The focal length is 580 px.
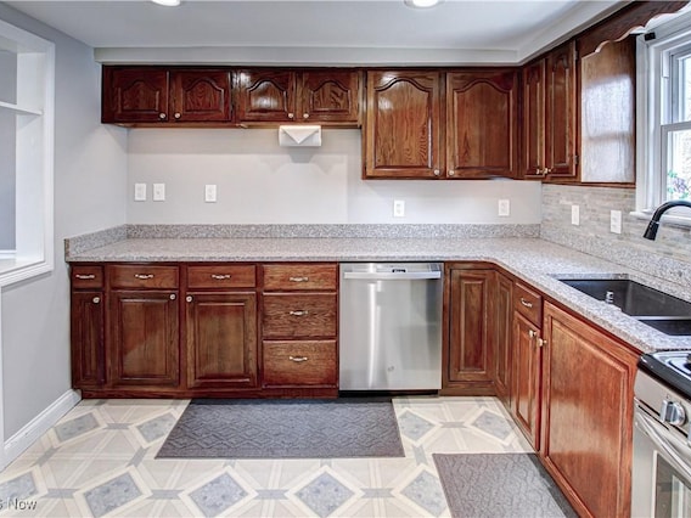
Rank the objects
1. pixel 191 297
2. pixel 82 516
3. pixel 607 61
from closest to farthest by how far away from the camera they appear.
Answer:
1. pixel 82 516
2. pixel 607 61
3. pixel 191 297

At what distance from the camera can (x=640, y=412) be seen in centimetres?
159

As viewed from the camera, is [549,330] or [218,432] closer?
[549,330]

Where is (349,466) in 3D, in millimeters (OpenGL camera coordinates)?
(20, -954, -2658)

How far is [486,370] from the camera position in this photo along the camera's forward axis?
11.2 feet

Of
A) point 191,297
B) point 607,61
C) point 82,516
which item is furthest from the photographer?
point 191,297

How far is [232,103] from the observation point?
11.9 feet

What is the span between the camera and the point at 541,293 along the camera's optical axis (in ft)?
8.15

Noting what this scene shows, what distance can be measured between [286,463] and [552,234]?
2265mm

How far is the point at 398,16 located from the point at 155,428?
2.46 meters

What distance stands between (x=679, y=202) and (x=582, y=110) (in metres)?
0.82

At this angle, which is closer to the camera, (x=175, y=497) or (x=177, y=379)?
(x=175, y=497)

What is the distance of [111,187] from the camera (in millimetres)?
3775

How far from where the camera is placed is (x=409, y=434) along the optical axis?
298 cm

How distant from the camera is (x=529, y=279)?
2.59 meters

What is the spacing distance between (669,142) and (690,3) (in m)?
0.71

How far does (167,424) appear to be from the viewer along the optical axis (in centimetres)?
311

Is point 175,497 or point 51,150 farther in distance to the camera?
point 51,150

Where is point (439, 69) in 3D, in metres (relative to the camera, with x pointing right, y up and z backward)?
(0.59, 1.19, -3.63)

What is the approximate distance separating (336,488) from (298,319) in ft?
3.71

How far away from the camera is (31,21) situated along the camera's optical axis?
2.88 meters

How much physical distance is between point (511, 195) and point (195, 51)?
2270 mm

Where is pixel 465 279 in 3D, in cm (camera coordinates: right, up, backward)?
(70, -12, -335)
